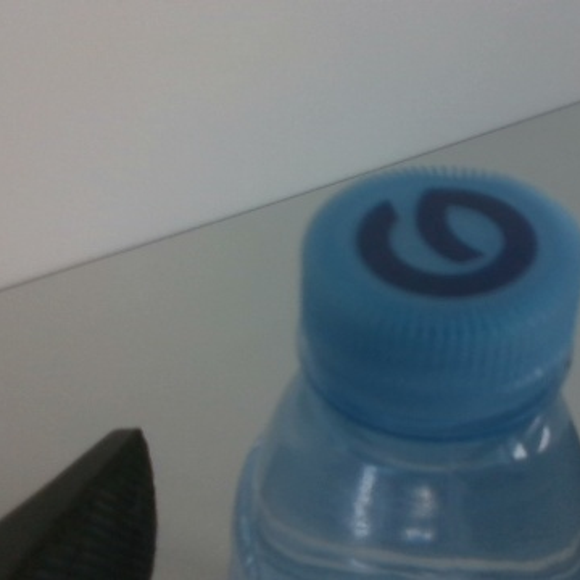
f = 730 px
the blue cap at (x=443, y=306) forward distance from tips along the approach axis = 0.222 m.
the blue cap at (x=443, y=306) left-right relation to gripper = Right.
